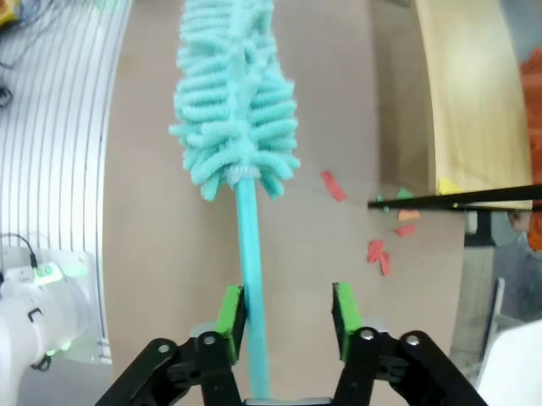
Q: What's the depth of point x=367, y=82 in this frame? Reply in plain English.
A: Roughly 42.2 cm from the viewpoint.
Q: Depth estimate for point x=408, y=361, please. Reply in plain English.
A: Around 8.7 cm.
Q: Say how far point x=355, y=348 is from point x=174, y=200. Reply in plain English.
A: My estimate is 37.6 cm.
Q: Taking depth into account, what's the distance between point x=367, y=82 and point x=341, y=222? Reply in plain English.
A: 21.6 cm
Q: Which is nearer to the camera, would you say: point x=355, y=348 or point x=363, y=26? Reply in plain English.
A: Looks like point x=355, y=348.
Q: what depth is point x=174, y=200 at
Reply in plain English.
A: Looks like 42.9 cm.
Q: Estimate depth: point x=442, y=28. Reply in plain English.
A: It's 25.9 cm away.
